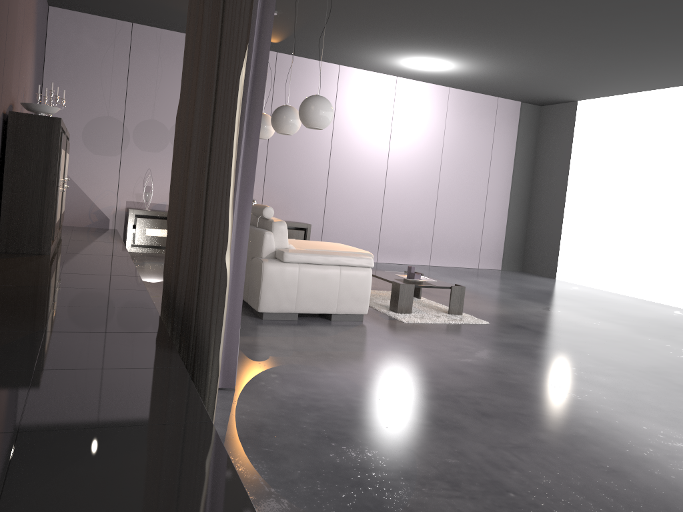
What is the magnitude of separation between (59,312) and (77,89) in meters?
5.67

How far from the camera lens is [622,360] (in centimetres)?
441

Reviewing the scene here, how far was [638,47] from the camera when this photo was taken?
6594mm

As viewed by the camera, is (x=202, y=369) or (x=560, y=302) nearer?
(x=202, y=369)

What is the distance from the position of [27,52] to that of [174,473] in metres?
5.50

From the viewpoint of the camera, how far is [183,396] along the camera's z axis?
1.89 meters

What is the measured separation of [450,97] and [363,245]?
2.89m

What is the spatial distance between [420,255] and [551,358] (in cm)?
567

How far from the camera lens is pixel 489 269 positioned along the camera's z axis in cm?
1045

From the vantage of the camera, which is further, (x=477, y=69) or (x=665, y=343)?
(x=477, y=69)

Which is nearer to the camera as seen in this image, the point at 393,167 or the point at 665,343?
the point at 665,343

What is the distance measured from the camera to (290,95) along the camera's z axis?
28.7 ft

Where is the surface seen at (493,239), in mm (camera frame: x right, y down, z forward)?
(2679, 227, 10432)

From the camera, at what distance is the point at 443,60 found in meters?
8.07

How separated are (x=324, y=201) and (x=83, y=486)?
311 inches

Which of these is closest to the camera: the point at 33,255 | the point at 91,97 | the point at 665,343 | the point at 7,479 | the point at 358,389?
the point at 7,479

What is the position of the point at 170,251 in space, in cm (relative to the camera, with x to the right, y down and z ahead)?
(-112, 16, 386)

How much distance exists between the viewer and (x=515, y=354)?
13.9 feet

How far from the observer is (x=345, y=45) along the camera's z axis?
309 inches

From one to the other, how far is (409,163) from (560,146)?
270 cm

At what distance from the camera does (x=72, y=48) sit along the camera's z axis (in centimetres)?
757

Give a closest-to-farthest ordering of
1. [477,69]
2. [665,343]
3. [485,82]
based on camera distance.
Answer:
1. [665,343]
2. [477,69]
3. [485,82]

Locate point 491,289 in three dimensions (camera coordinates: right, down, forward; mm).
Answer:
(1983, 820, 7788)
